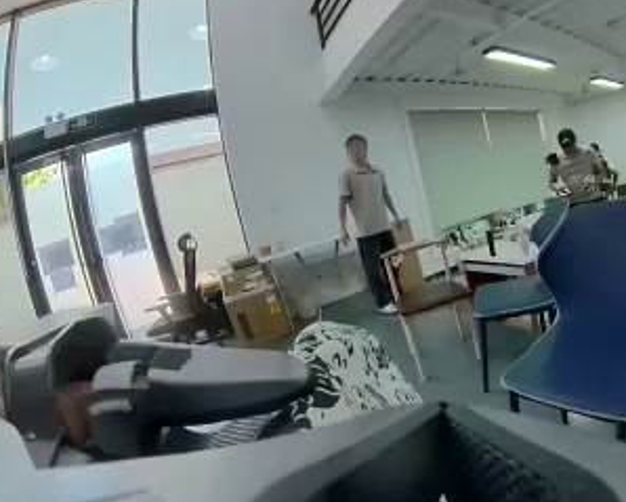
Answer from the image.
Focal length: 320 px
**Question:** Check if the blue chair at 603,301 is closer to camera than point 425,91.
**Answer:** Yes.

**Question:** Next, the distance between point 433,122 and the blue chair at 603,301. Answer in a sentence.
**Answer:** From point 433,122 to the blue chair at 603,301 it is 4.18 meters.

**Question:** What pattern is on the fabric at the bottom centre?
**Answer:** Black and white print

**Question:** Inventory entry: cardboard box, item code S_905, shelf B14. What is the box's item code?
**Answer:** The box's item code is S_905.

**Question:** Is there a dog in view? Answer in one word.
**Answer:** No

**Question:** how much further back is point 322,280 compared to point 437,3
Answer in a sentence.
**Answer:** Point 322,280 is more remote from the camera than point 437,3 by 1.56 meters.

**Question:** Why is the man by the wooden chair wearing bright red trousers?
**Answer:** His trousers are not bright red; they are dark.

